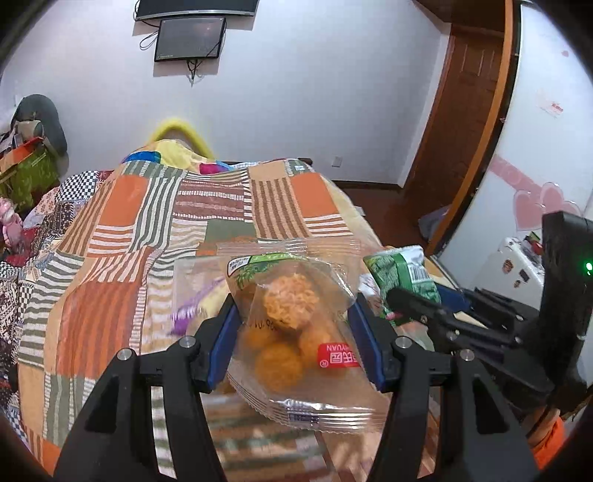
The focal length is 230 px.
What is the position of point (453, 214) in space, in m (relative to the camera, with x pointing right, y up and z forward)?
(0.886, 0.142, 1.073)

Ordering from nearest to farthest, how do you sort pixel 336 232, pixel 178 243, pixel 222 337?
pixel 222 337, pixel 178 243, pixel 336 232

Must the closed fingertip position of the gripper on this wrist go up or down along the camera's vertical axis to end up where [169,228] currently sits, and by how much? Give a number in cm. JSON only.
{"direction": "up", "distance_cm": 5.9}

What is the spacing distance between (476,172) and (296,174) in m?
0.985

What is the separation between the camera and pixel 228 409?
0.568ft

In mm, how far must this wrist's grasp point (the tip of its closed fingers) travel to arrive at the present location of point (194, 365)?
75

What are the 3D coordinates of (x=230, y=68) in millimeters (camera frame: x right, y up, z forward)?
(-408, 1043, 1059)

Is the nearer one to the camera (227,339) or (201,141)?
(227,339)

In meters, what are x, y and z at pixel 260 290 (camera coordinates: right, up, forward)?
(-0.016, -0.022, 0.097)

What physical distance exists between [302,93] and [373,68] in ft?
2.082

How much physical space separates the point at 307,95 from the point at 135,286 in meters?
1.547

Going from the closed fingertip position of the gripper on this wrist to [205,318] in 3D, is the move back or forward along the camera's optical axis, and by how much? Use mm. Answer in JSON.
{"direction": "forward", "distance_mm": 26}

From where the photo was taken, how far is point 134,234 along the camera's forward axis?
1.403 feet

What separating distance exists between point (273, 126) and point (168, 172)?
1.050 m

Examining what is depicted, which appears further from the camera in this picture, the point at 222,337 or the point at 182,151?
the point at 182,151

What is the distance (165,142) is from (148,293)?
0.632 m

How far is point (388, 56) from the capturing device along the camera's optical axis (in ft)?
4.156

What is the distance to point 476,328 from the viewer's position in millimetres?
94

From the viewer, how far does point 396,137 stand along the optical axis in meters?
1.839

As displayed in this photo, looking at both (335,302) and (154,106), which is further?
(154,106)

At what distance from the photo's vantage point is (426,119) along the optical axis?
5.591 ft

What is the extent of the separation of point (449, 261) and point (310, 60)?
1570 millimetres

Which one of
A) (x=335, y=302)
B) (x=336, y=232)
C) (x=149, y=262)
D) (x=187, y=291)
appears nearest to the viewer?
(x=335, y=302)

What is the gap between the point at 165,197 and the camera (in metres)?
0.495

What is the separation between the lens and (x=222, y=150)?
4.643ft

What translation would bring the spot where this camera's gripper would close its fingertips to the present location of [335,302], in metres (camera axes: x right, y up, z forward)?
(0.018, 0.006, -0.029)

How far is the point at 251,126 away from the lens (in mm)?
1378
